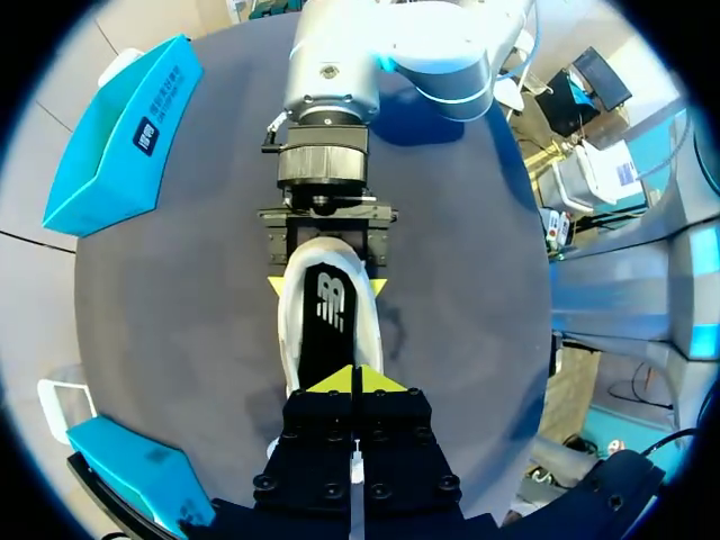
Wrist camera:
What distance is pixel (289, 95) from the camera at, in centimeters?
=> 16.4
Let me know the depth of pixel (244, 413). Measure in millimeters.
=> 255
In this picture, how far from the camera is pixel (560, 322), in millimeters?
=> 528
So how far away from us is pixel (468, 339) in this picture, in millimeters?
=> 288
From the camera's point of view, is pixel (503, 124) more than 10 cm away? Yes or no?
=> Yes.
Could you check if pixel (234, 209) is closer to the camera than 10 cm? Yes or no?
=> No.
